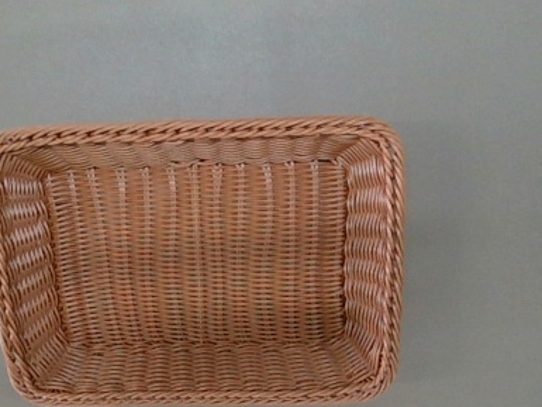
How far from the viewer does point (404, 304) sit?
53.1 centimetres

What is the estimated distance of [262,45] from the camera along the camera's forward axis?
1.612ft

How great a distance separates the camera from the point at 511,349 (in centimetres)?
54.5

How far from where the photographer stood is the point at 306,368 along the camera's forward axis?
49.5 cm

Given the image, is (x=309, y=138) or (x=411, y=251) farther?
(x=411, y=251)

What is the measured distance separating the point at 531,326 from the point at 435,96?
0.784ft

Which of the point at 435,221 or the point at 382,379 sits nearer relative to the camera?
the point at 382,379

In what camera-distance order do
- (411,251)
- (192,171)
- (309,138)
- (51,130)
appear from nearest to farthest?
(51,130), (309,138), (192,171), (411,251)

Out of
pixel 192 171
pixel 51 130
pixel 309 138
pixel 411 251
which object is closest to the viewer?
pixel 51 130

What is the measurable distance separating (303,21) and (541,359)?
1.288ft

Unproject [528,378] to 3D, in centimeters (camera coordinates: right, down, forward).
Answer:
(25.2, 17.2, 55.0)

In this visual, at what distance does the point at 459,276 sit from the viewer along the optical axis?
1.744 ft

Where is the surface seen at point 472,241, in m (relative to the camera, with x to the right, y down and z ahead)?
(0.185, 0.037, 0.528)

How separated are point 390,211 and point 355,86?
12.1 centimetres

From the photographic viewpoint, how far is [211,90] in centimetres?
49.3

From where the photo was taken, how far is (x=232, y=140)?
44.9 cm

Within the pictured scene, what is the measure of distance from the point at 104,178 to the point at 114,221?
0.134ft

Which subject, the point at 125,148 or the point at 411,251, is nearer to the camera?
the point at 125,148

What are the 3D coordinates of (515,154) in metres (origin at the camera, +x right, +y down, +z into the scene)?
(0.218, -0.043, 0.521)

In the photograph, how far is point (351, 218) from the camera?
19.85 inches

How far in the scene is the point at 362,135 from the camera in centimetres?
44.9

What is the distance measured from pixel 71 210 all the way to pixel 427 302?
1.137 feet
